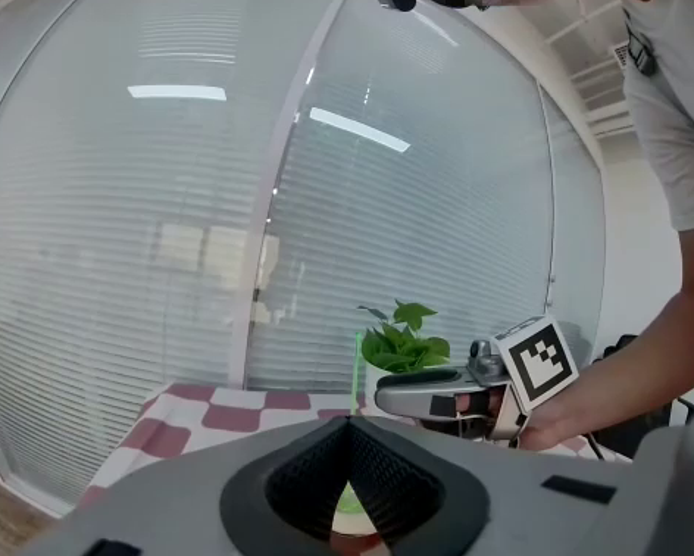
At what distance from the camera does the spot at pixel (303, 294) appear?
18.1 inches
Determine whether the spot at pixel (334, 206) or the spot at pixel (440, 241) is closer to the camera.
the spot at pixel (334, 206)
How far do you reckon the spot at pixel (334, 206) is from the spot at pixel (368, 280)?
7.0 inches
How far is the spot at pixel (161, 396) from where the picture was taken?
11.2 inches
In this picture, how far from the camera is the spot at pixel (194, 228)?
15.3 inches
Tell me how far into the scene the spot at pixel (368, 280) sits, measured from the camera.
19.7 inches
